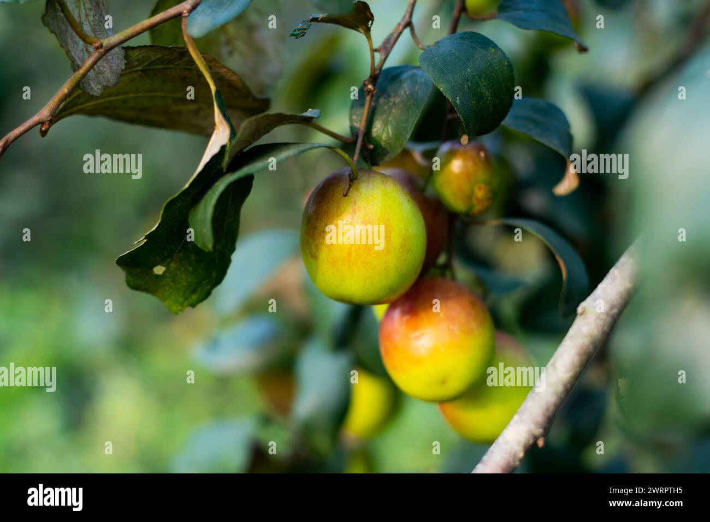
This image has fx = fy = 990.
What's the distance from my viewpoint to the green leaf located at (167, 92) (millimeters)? ~274 millimeters
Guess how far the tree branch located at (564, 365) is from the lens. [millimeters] ~235 millimeters
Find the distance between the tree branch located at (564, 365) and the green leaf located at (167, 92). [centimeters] ~13.1 centimeters
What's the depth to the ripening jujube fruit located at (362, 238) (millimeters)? ~239 millimeters
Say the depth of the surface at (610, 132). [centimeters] ~39.4 centimeters
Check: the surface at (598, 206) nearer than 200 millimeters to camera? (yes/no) no
